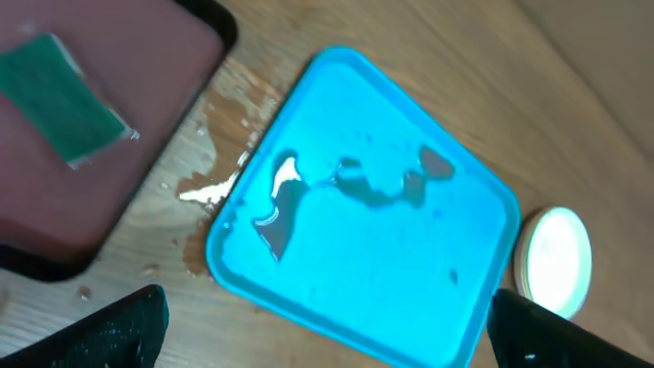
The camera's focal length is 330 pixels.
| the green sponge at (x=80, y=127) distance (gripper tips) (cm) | 27 |
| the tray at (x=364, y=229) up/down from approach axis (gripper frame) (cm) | 16 down |
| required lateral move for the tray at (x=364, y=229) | right |
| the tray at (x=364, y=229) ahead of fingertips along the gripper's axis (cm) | 27 |
